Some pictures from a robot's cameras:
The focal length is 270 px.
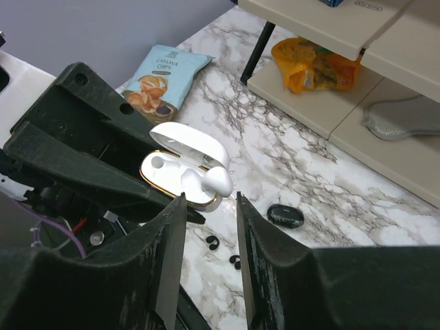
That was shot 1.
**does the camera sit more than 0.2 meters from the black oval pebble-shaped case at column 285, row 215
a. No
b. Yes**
b.

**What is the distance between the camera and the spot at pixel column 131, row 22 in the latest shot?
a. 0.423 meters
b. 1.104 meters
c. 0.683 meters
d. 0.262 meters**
c.

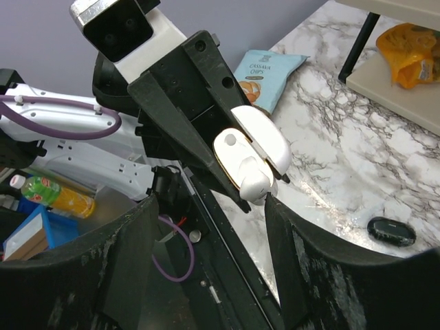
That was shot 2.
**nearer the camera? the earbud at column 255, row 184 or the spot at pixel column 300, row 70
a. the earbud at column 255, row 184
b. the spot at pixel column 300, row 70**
a.

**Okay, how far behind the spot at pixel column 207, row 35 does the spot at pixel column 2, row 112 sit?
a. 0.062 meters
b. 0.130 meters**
b.

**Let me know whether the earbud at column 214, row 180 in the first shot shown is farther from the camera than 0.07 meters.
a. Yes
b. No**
a.

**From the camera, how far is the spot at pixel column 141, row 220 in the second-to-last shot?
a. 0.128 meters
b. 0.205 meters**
b.

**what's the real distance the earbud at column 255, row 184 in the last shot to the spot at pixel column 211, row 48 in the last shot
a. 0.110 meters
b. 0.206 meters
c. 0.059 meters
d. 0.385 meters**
a.

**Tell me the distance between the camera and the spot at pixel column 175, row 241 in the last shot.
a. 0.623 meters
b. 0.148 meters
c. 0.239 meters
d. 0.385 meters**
a.

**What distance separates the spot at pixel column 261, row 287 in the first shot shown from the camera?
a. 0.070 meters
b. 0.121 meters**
a.

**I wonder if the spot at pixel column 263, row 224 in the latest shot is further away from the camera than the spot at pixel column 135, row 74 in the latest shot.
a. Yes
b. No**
a.

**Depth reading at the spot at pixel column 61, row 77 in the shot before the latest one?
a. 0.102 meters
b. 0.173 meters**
b.

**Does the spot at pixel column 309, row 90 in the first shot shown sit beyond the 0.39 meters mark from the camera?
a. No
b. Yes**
b.

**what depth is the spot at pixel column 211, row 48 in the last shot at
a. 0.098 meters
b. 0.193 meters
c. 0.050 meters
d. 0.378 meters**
b.

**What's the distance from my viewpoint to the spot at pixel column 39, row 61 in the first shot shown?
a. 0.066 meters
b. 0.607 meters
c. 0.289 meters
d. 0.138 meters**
b.

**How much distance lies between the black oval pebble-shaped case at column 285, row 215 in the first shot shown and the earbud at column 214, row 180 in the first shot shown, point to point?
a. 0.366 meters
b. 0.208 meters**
a.

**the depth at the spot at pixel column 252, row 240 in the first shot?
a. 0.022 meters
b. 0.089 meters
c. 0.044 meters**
b.

